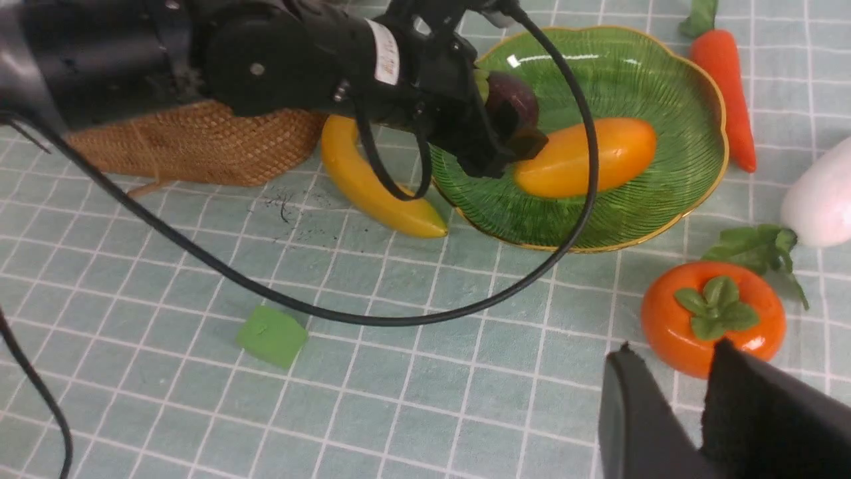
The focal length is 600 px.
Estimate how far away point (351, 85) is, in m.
0.332
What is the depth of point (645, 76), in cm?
55.5
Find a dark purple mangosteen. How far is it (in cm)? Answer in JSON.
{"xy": [512, 96], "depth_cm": 42.6}
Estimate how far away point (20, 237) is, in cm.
61.9
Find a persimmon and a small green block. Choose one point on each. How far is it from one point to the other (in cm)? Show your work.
Persimmon: at (711, 317), depth ≈ 39.5 cm
Small green block: at (273, 336), depth ≈ 46.9 cm
Offset in the image plane ≈ 30.7 cm
Depth offset = 46.9 - 39.5 = 7.4 cm
Total distance = sqrt(offset in the image plane^2 + depth offset^2) = sqrt(30.7^2 + 7.4^2) = 31.6 cm
